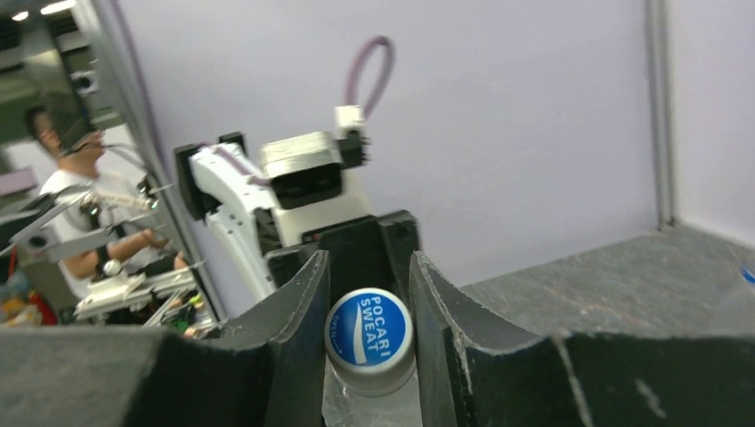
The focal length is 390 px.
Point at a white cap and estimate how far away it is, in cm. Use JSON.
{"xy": [368, 325], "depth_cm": 11.7}
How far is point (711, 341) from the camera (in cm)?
3.4
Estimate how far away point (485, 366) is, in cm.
5.1
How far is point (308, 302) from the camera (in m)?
0.094
